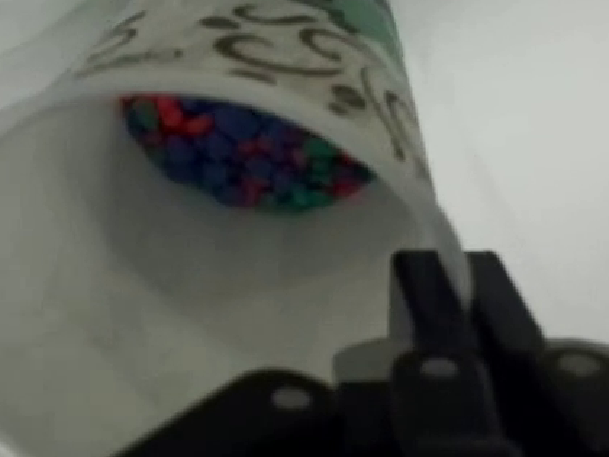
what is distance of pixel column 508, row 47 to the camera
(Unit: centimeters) 25.6 cm.
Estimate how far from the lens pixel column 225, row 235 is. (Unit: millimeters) 236 mm.
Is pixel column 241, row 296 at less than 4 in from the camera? No.
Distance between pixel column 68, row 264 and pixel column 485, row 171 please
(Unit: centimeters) 12.3 cm.
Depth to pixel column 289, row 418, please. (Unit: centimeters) 11.7 cm.
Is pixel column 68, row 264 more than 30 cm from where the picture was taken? No.
